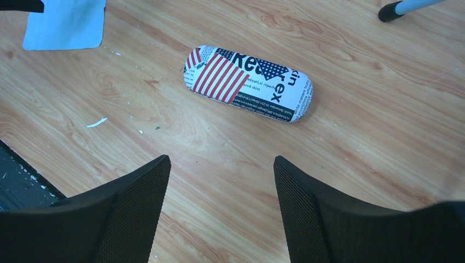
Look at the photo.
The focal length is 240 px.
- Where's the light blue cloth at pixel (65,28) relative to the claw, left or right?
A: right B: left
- B
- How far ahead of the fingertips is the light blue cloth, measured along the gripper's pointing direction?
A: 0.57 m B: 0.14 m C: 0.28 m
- C
